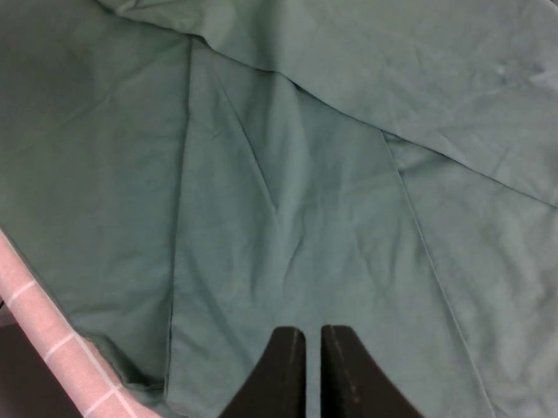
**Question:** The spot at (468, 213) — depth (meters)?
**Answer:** Around 0.411 m.

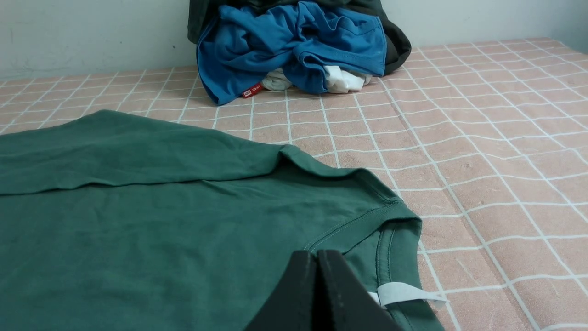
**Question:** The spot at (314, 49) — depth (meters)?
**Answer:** Around 0.581 m.

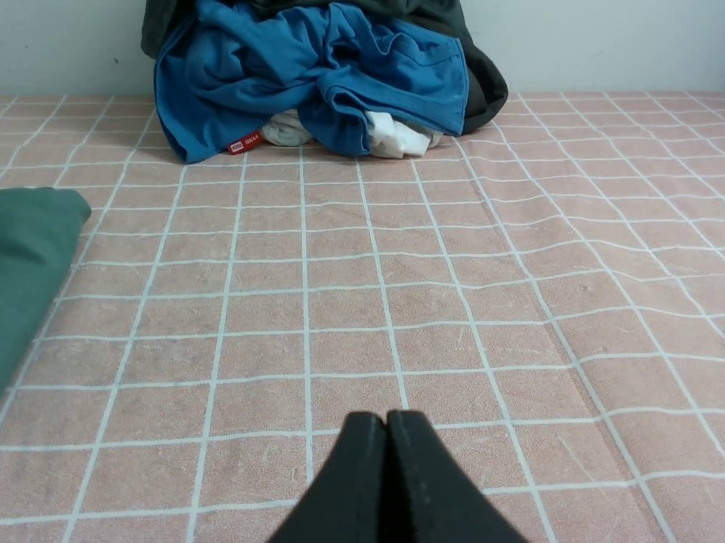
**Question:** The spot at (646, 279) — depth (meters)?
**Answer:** Around 0.450 m.

